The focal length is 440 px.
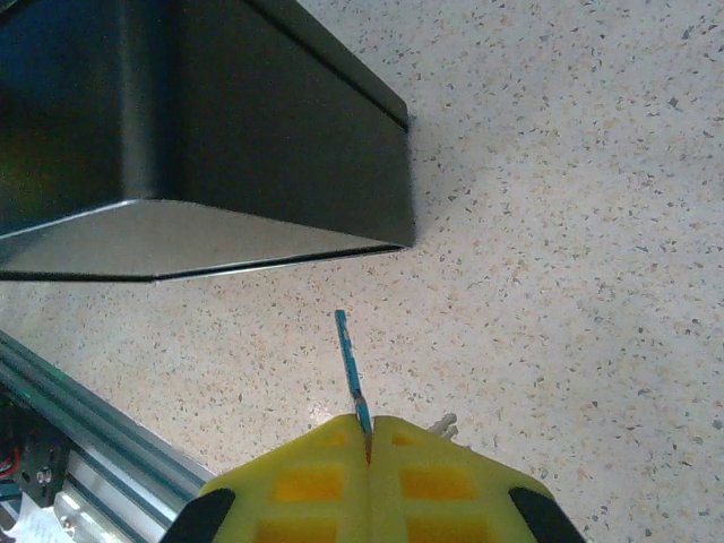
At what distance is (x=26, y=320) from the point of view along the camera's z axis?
18.50 inches

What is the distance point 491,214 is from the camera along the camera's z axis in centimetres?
23.9

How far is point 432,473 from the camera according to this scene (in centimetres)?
7.1

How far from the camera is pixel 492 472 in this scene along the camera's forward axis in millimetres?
67

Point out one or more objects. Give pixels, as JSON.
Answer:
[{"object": "key", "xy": [350, 368]}]

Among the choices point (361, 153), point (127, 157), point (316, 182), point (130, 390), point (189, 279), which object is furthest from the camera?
point (130, 390)

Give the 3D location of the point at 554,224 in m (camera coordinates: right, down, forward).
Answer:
(0.097, -0.026, 0.223)

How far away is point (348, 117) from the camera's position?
187 mm

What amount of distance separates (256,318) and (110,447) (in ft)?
0.68

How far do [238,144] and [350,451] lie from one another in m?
0.09

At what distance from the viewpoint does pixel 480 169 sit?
24.4cm

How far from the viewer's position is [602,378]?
0.685 feet

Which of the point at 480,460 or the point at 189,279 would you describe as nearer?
the point at 480,460

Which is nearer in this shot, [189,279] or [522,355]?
[522,355]

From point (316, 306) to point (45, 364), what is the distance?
1.118ft

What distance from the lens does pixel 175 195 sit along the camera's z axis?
10.9 cm

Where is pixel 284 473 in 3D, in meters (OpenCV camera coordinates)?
(-0.012, 0.031, 0.069)

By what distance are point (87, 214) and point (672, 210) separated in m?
0.23
